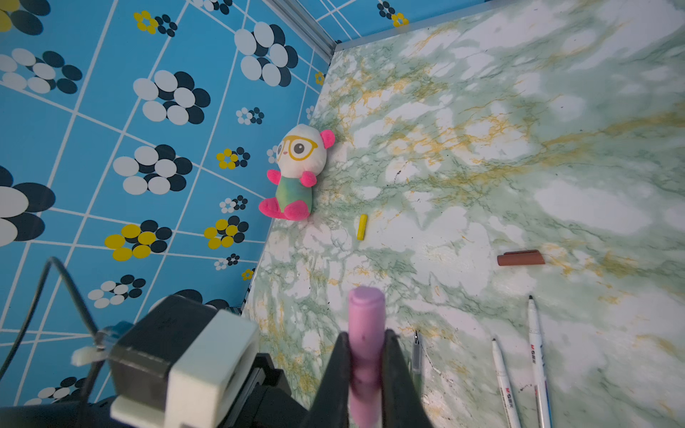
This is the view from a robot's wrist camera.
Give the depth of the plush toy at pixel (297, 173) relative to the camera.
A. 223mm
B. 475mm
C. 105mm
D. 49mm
B.
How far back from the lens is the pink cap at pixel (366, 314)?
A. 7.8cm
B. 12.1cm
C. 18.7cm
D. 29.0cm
A.
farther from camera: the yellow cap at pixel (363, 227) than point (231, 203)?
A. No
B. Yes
A.
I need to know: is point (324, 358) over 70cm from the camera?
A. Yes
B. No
B.
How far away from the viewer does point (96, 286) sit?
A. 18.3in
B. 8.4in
A.
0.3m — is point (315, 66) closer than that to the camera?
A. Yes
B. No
B.
